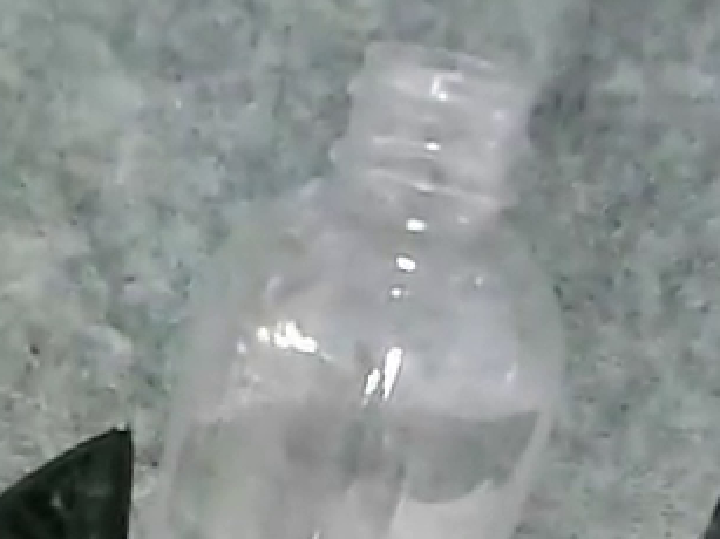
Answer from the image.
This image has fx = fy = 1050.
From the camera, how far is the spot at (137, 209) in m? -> 0.136
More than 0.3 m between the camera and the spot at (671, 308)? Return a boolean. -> False
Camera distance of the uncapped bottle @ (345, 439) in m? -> 0.137
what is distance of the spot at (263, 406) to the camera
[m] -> 0.136
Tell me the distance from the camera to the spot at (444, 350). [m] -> 0.135
